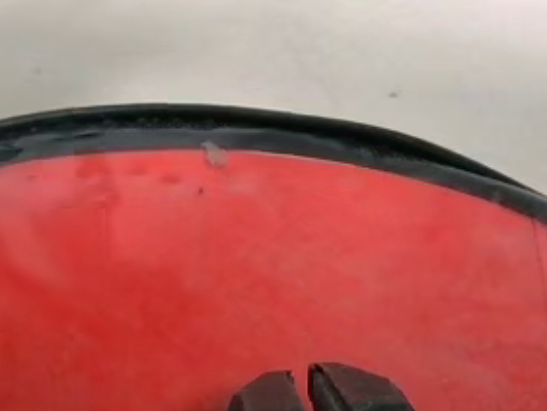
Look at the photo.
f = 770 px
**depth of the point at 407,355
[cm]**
It's 12.0 cm away.

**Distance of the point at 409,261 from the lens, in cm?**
The depth is 13.4 cm.

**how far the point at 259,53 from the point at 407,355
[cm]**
12.9 cm or so.

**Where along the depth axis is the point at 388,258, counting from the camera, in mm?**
Somewhere near 134 mm.

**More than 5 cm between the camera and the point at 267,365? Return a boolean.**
True

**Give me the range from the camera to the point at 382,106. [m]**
It's 0.212 m away.

